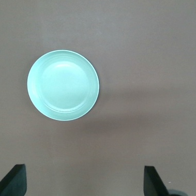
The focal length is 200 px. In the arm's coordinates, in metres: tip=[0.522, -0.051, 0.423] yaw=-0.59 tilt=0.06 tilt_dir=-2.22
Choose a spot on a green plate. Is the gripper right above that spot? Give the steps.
Green plate: at (63, 85)
Where the gripper would land: (95, 92)
Error right in the picture ~ -0.091 m
Error up in the picture ~ 0.021 m
Picture right, in the arm's axes = (cos(yaw), sin(yaw)) = (cos(-0.59), sin(-0.59)) = (0.831, -0.556)
Picture up, in the arm's axes = (-sin(yaw), cos(yaw)) = (0.556, 0.831)
Move = error right * picture right + error up * picture up = -0.091 * (0.831, -0.556) + 0.021 * (0.556, 0.831) = (-0.064, 0.068) m
New position = tip + move = (0.522, -0.051) + (-0.064, 0.068) = (0.458, 0.017) m
Distance to move = sqrt((-0.064)**2 + 0.068**2) = 0.093 m
Lined up (within 0.02 m)? 0.093 >= 0.02, so no
